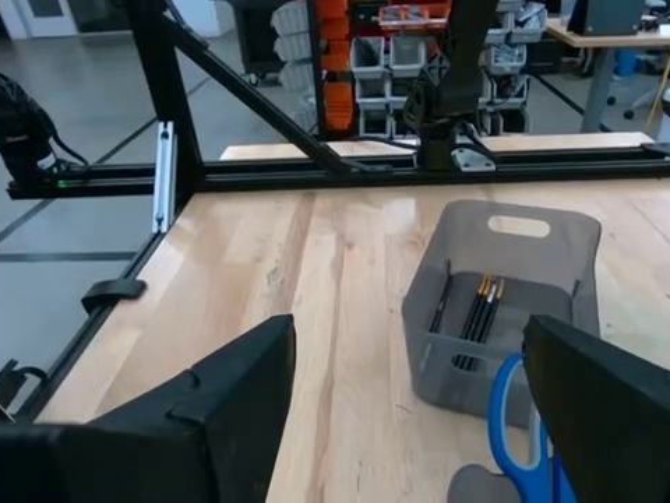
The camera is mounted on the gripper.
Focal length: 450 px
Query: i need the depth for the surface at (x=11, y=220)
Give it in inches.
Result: Somewhere near 101.9 in.
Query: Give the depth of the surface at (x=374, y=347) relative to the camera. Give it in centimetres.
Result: About 40.1 cm from the camera.
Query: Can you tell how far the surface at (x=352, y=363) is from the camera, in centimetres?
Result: The surface at (x=352, y=363) sits about 38.8 cm away.
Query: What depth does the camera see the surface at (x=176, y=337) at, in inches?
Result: 17.1 in.
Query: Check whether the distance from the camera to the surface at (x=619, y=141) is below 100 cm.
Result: yes
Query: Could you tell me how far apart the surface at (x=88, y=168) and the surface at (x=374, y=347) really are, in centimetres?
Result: I get 56.9 cm.
